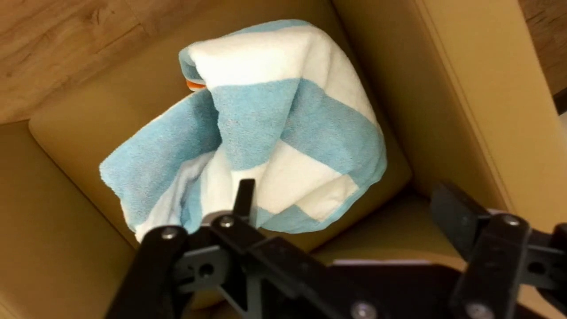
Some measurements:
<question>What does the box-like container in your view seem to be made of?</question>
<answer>Brown cardboard</answer>
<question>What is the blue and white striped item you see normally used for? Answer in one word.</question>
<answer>Drying</answer>
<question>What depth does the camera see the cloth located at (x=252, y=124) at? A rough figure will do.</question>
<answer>373 mm</answer>
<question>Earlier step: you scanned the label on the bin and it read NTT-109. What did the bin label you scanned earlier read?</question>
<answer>NTT-109</answer>
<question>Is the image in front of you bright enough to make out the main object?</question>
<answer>Yes, clearly lit</answer>
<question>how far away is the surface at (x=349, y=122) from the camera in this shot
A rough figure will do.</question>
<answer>494 mm</answer>
